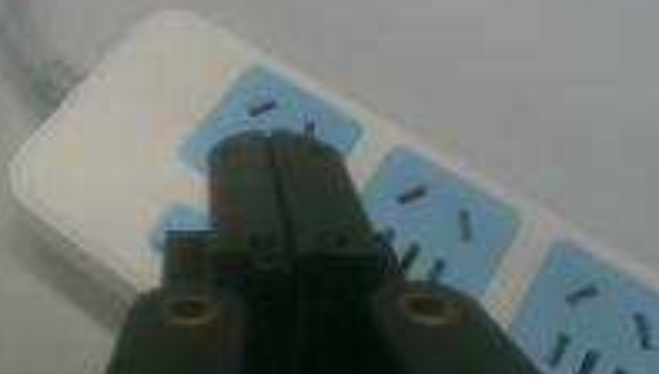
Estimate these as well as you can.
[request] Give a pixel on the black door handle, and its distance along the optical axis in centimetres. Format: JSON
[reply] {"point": null, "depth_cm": null}
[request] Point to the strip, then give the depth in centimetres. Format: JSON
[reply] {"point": [473, 218], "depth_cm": 17.8}
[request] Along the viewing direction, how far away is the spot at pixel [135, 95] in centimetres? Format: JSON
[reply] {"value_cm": 18.1}
